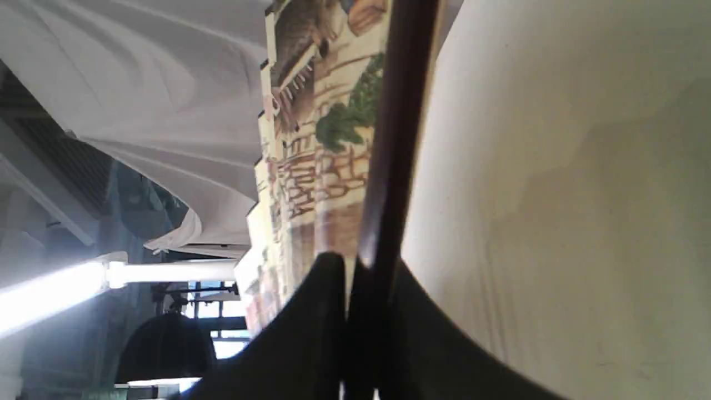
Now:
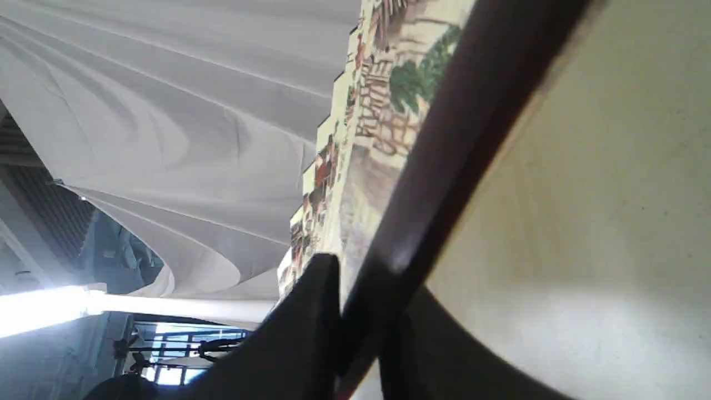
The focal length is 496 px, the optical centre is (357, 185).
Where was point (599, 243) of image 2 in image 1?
out of view
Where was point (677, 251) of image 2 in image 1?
out of view
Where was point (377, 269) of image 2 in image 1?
on the gripper
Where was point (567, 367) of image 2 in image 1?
out of view
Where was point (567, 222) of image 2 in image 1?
out of view
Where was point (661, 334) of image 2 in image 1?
out of view
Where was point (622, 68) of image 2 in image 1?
out of view
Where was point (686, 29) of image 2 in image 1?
out of view
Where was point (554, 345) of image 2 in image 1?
out of view
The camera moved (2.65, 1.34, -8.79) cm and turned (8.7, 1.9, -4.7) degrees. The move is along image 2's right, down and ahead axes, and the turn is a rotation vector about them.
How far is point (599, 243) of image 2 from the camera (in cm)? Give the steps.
Match in image 1: out of view, so can't triangulate
Estimated depth ≈ 18.4 cm
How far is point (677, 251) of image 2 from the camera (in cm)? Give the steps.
Match in image 1: out of view, so can't triangulate
Estimated depth ≈ 15.0 cm
